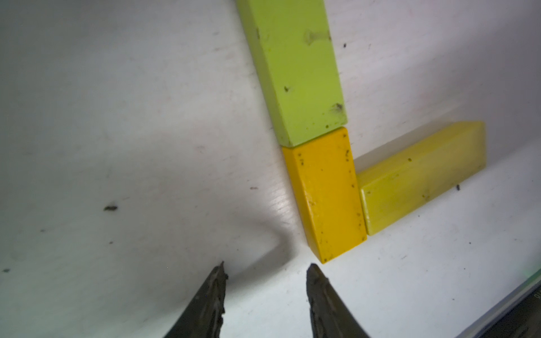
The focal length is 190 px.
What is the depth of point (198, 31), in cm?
7.4
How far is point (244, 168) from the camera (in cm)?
9.0
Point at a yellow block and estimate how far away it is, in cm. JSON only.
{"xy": [427, 169], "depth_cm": 10.2}
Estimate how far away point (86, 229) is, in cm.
7.7
